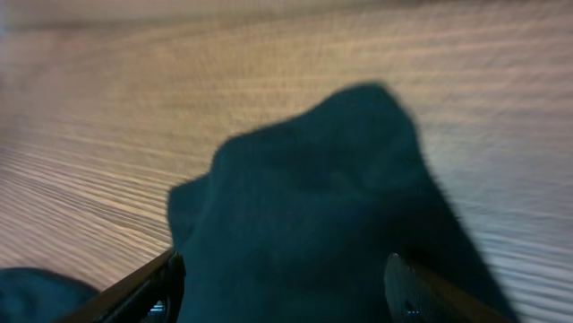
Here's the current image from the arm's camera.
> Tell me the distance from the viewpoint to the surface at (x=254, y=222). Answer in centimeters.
16.2 centimeters
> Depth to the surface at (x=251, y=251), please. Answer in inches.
6.2 inches
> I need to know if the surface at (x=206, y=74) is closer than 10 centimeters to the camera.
no
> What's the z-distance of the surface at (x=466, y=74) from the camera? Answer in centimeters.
14.7 centimeters
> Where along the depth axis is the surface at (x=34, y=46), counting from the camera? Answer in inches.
13.4 inches
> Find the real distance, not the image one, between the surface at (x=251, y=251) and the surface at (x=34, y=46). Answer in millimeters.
379 millimeters
